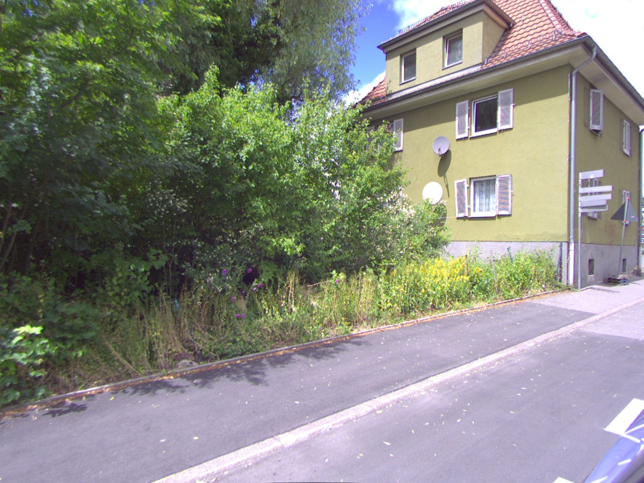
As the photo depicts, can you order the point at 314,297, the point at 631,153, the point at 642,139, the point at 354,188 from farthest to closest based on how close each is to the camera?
the point at 642,139, the point at 631,153, the point at 354,188, the point at 314,297

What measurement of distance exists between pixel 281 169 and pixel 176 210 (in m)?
1.80

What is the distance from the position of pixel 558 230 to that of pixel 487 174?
2.94 metres

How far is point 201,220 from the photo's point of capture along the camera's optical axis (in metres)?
7.07

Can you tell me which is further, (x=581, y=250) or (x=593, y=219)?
(x=593, y=219)

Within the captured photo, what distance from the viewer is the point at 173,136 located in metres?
5.94

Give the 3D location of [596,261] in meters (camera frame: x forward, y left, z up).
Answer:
(13.78, -9.30, -0.66)

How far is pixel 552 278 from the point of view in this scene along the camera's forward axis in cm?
1151

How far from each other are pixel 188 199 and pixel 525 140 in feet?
36.6

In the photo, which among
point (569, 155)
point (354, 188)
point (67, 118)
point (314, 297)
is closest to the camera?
point (67, 118)

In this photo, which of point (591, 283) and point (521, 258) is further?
point (591, 283)

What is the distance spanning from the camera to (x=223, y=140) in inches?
224

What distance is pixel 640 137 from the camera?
57.3ft

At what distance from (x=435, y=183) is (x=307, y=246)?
908cm

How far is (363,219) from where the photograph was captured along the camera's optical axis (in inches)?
350

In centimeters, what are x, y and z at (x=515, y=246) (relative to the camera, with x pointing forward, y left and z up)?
(1310, -627, -17)

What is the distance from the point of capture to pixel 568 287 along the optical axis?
38.7ft

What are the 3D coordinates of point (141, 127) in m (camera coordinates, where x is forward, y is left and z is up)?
(5.15, 2.37, 1.43)

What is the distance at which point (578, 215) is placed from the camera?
40.6ft

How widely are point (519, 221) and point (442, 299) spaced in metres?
6.44

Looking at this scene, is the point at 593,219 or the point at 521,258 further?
the point at 593,219

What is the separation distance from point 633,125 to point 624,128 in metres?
1.45

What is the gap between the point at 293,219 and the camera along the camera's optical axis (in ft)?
22.9
